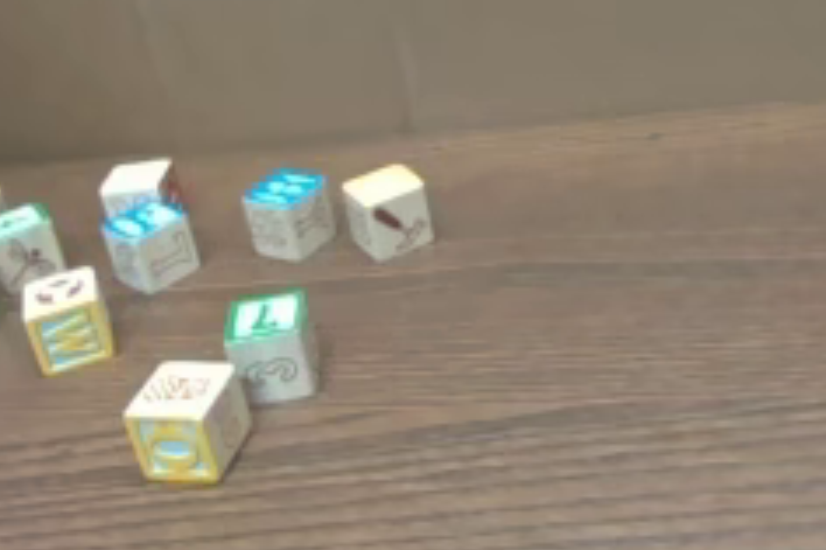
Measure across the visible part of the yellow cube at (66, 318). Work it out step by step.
Actual size: about 3.9 cm
Opposite edges: (53, 274), (79, 361)
Size in pixels = sqrt((79 - 53)^2 + (361 - 274)^2) = 91 px
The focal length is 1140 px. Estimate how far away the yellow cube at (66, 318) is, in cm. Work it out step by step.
Depth = focal length * actual size / size in pixels = 1140 * 3.9 / 91 = 48.9 cm
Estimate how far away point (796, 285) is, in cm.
45.7
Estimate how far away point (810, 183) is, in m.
0.53
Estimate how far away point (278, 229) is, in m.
0.53
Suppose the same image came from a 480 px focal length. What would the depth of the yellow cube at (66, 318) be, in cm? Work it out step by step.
Depth = focal length * actual size / size in pixels = 480 * 3.9 / 91 = 20.6 cm
